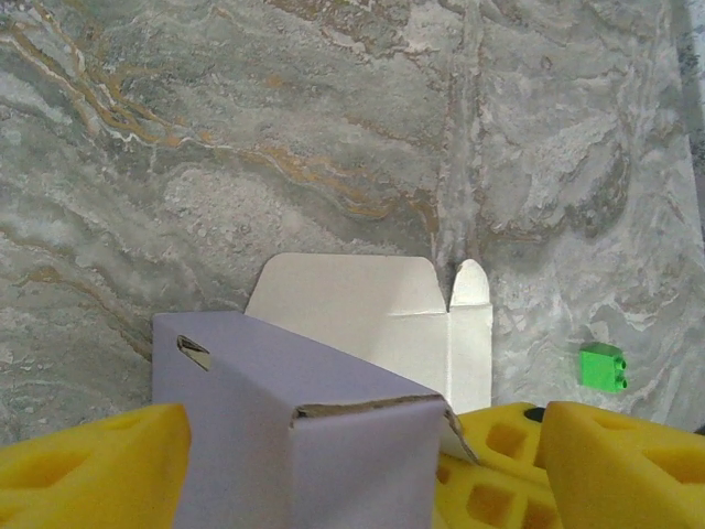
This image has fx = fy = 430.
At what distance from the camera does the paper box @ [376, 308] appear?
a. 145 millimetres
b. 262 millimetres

b.

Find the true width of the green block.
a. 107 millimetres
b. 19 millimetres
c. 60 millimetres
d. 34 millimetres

d.

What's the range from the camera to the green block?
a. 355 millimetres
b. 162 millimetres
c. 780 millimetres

a.

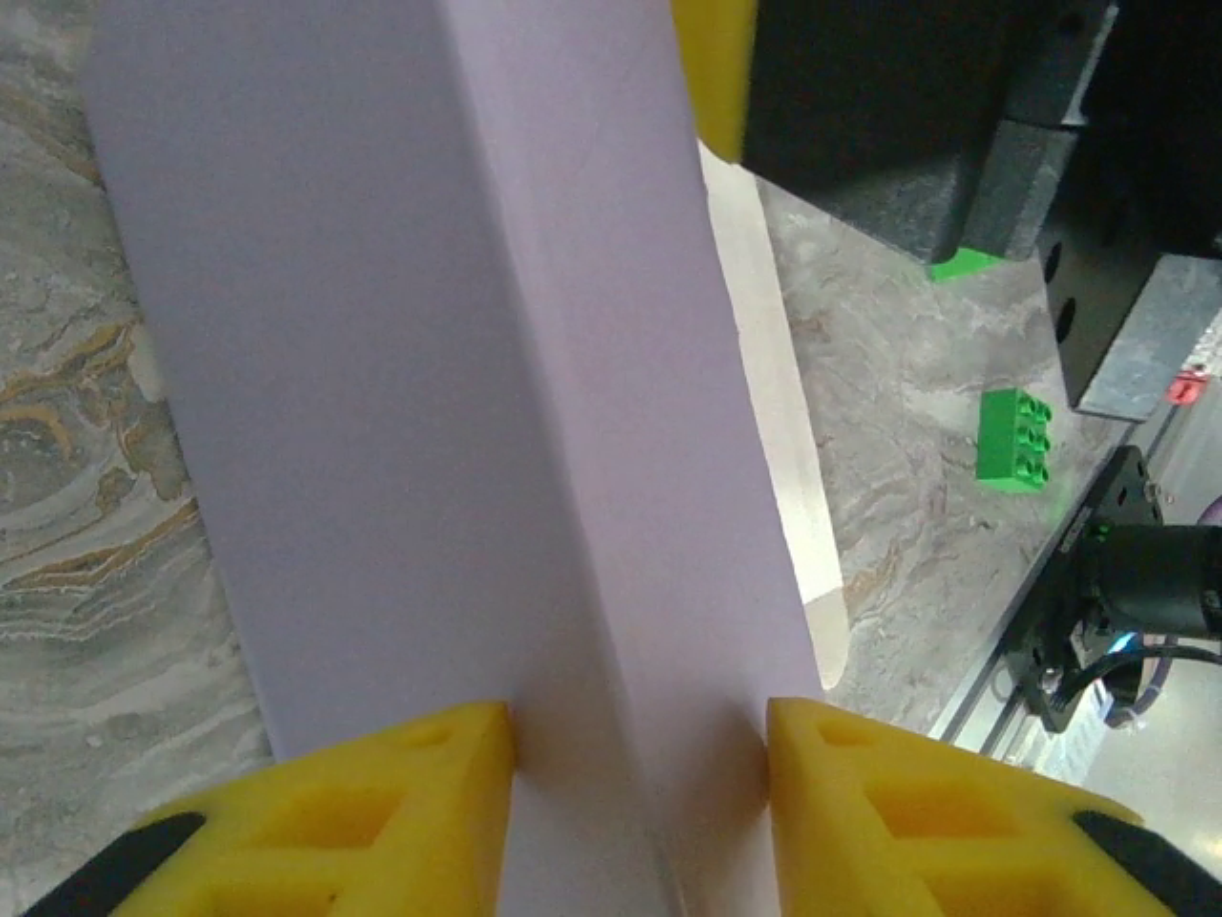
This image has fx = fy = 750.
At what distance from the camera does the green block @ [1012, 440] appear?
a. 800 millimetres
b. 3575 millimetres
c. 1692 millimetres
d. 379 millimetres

d.

